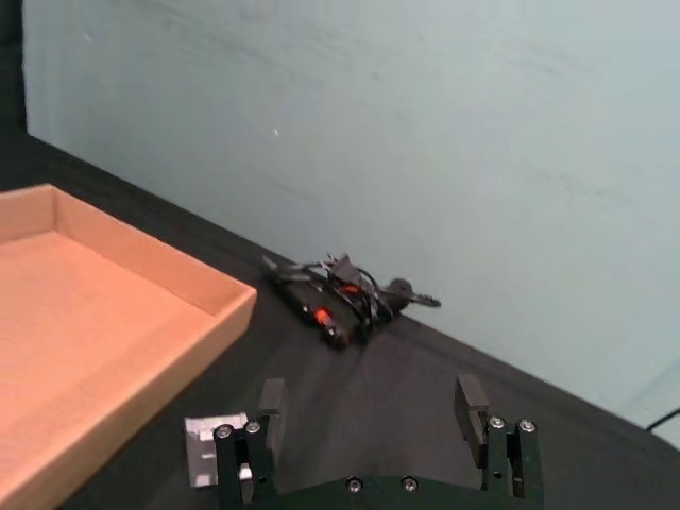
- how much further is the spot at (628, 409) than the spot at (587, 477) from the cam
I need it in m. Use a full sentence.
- The camera's distance to the spot at (628, 409) is greater than its distance to the spot at (587, 477) by 0.394 meters.
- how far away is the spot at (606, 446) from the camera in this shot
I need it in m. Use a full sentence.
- The camera is separated from the spot at (606, 446) by 0.355 meters.
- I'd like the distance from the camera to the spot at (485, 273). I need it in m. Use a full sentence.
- The estimated depth of the spot at (485, 273) from the camera is 0.702 meters.
